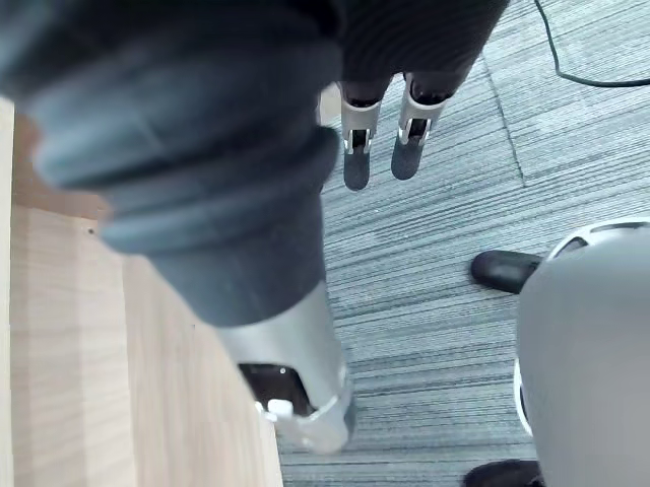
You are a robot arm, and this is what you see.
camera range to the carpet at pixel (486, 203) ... 54.4 centimeters.
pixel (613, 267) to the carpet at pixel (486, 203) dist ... 46.0 centimeters.
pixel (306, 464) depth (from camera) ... 63.5 centimeters.
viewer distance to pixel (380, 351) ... 59.6 centimeters.
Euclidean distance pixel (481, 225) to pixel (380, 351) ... 29.7 centimeters.
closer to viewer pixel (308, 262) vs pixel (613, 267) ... Pixel (308, 262).
